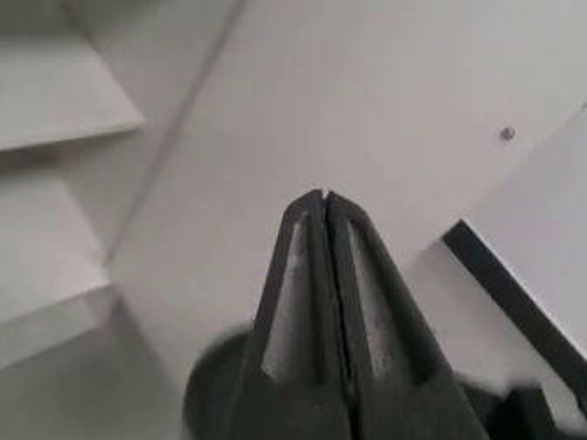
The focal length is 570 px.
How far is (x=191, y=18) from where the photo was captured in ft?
1.219

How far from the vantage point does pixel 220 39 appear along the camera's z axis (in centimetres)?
36.9

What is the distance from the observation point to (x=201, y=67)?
0.387m

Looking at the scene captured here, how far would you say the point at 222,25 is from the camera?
1.189 ft
